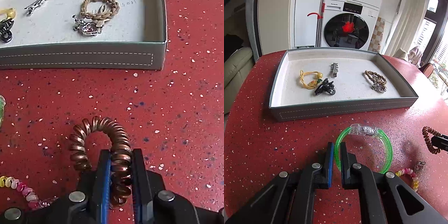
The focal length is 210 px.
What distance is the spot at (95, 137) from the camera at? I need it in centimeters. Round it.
17 cm
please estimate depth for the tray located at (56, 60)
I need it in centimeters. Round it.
19 cm
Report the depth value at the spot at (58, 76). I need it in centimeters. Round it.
20 cm
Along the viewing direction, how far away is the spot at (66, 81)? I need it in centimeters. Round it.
20 cm
